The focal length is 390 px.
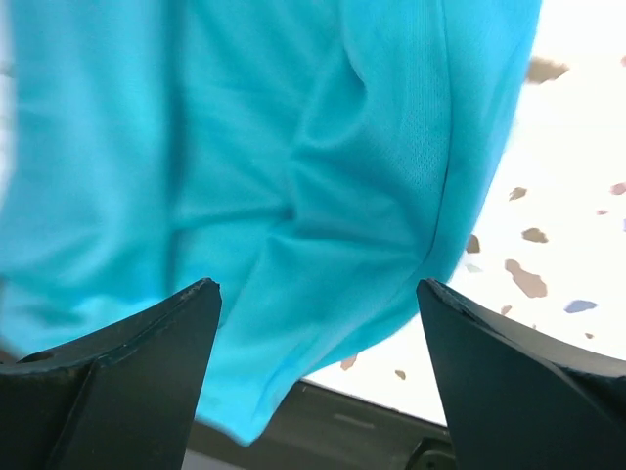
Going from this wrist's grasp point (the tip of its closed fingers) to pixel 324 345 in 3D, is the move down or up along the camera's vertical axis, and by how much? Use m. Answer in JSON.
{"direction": "down", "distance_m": 0.040}

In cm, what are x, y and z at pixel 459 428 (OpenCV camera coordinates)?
(3.9, 5.3, 10.7)

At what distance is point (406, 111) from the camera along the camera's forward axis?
0.505ft

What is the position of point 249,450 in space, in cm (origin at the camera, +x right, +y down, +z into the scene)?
(-5.5, 16.3, 29.6)

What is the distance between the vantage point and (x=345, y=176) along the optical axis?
0.565 ft

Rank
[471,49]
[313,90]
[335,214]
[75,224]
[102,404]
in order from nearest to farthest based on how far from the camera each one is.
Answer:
[102,404] → [471,49] → [313,90] → [335,214] → [75,224]

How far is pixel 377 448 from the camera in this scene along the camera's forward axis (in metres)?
0.275

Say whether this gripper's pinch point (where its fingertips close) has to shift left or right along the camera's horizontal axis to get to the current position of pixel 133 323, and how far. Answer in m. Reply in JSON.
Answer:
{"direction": "left", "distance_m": 0.046}

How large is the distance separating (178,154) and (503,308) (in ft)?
0.618

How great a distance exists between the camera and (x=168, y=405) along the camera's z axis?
0.101m

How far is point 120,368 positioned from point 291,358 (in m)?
0.150

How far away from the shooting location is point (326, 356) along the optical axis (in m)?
0.224

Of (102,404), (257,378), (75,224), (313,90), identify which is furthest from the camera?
(257,378)

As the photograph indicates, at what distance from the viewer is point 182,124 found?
0.180 m

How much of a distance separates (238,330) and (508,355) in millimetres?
163

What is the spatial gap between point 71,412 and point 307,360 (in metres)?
0.166

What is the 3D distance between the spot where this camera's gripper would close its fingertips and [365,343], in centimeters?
8.4

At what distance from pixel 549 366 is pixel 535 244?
5.62 inches

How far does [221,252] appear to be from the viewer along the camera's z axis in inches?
8.30

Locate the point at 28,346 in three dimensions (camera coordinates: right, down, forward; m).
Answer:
(-0.195, 0.070, 0.253)

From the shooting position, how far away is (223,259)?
0.213 metres

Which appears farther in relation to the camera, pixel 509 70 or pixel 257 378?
pixel 257 378

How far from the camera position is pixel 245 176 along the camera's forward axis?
0.616 ft

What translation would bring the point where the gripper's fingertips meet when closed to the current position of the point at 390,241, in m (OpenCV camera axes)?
(0.036, -0.018, 0.041)

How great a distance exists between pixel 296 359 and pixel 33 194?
0.558 ft

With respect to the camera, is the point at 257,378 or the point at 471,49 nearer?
the point at 471,49

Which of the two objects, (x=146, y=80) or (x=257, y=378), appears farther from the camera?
(x=257, y=378)
